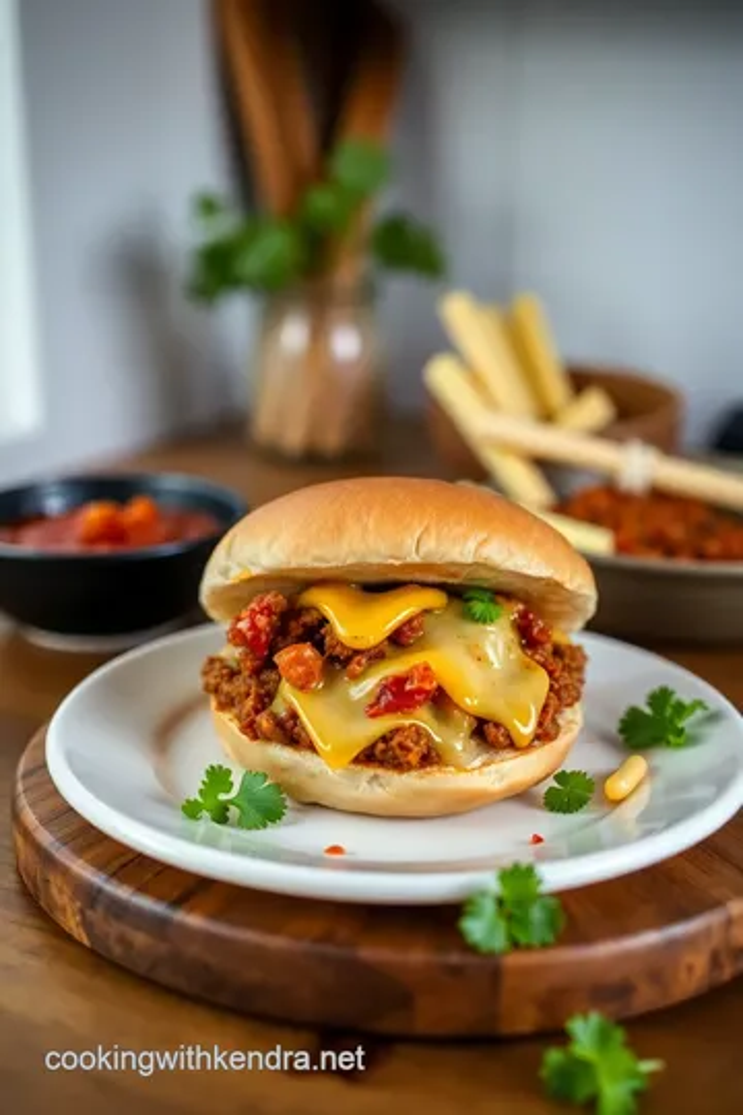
Find the depth of the melted cheddar cheese slice located at [459, 674]. Use cm.
Answer: 58.4 cm
Depth to the bun bottom half, please. Use cm.
Answer: 57.0 cm
Let me check the distance from the melted cheddar cheese slice located at [459, 674] to the bun bottom half located at [395, 783]. Use cm.
Answer: 3.7 cm
Which of the two, pixel [223, 581] or pixel [632, 461], is further from the camera?
Answer: pixel [632, 461]
What is the depth value of the sesame-free golden bun located at [399, 548], in cm?
Answer: 58.3 cm
Measure the straight-line distance from the sesame-free golden bun located at [399, 548] to the sloppy joe sandwich located at [399, 647]. Use cm.
Answer: 2.9 cm
What distance is the sloppy joe sandwich from the camera at, in cm?
Answer: 59.0 cm
